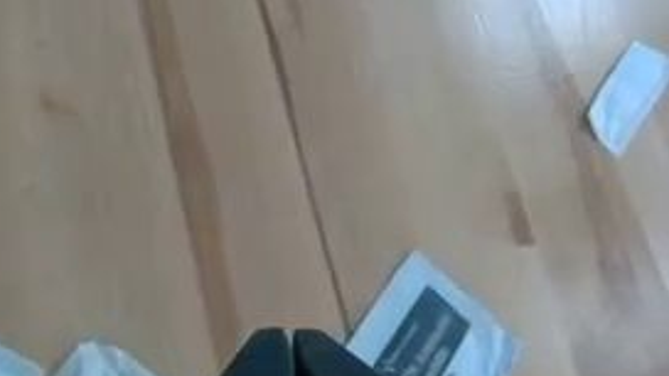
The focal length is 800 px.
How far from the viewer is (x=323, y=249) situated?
0.256m

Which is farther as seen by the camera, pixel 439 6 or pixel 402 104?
pixel 439 6

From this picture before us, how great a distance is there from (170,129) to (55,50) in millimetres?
42

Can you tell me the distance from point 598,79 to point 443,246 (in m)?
0.119

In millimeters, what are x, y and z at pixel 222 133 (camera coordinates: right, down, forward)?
(-36, -17, 255)

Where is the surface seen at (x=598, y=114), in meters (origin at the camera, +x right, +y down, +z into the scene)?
(0.105, -0.029, 0.340)

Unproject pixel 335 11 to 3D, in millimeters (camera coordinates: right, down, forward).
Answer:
(-1, -64, 296)

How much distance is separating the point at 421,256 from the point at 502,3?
12.4 cm

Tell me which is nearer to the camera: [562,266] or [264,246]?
[264,246]

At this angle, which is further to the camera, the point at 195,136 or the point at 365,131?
the point at 365,131

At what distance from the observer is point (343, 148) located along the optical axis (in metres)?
0.275

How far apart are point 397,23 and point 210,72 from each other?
0.082m

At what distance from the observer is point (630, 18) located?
1.231ft

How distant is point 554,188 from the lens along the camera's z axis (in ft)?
1.031

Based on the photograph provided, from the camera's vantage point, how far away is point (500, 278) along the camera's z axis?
0.286 meters

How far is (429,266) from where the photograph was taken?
0.273 m

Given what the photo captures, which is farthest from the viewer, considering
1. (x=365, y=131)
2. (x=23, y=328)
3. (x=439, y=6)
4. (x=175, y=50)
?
(x=439, y=6)

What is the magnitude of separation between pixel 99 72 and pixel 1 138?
1.51 inches

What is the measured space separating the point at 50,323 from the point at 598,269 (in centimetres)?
20.1

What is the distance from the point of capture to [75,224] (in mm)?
220

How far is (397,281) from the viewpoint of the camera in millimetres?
265

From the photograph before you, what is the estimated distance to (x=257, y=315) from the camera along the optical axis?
9.32 inches

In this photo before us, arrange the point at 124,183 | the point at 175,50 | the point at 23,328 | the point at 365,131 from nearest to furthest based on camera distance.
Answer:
the point at 23,328
the point at 124,183
the point at 175,50
the point at 365,131
